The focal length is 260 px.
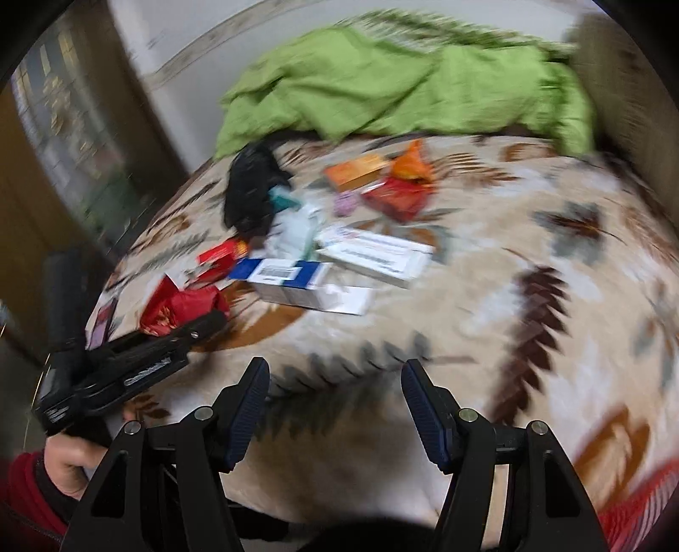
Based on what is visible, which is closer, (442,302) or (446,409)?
(446,409)

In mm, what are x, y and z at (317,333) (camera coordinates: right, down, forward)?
(-15, 36, 225)

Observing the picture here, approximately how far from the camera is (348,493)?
0.139 meters

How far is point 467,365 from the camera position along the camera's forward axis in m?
0.170

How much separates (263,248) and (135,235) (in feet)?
2.878

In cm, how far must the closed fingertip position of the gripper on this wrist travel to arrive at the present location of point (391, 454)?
8.3

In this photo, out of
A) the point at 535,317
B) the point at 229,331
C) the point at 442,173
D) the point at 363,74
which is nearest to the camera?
the point at 535,317

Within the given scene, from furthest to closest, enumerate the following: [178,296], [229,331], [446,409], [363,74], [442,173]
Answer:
[363,74]
[442,173]
[229,331]
[178,296]
[446,409]

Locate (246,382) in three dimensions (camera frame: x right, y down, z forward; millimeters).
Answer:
(-32, 33, 87)

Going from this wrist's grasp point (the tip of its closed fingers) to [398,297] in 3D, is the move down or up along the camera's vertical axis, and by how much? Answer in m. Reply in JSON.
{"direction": "up", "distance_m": 0.032}

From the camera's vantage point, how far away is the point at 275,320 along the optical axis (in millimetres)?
247

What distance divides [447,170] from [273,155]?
273mm

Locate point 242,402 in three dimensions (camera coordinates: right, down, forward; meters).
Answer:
(-0.031, 0.037, 0.078)

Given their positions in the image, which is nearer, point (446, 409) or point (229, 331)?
point (446, 409)

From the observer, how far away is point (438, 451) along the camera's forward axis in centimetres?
6.3

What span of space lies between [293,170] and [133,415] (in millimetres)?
498

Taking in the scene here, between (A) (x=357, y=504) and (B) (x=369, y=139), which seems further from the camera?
(B) (x=369, y=139)

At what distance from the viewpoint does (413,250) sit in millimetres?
246

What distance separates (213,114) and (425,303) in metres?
1.189

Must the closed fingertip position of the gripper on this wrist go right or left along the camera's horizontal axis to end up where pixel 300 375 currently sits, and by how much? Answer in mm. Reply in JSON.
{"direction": "left", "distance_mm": 29}

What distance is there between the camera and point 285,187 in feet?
0.969

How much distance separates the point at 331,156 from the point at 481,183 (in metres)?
0.305

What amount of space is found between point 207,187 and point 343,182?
44.2 cm

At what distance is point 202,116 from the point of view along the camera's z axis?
866mm

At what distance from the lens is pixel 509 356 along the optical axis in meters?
0.161

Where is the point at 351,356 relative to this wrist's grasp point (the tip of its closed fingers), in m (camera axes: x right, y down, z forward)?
(0.012, 0.014, 0.073)

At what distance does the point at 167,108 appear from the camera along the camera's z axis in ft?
2.600
